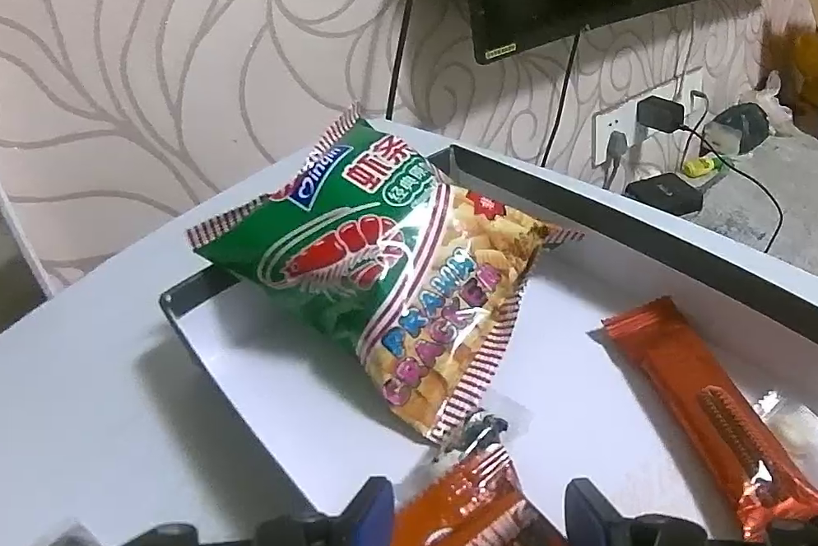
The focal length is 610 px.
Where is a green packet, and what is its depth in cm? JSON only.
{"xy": [407, 266], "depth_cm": 22.0}
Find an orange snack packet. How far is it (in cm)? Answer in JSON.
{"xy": [755, 474], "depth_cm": 18.0}
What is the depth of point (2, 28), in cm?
30.2
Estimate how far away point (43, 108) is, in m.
0.359
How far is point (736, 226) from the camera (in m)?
0.926
